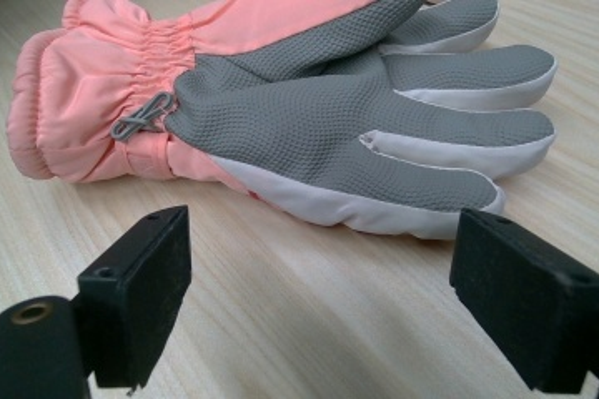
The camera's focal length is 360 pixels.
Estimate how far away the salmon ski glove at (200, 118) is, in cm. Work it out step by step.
Real span ≈ 19.2 cm
Edge pixels: (9, 118), (546, 118)
Span in pixels = 546 - 9 = 537 px
Depth = focal length × real span / span in pixels = 360 × 19.2 / 537 = 12.9 cm
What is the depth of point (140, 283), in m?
0.07
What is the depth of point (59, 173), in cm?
14.2
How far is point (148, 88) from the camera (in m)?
0.14
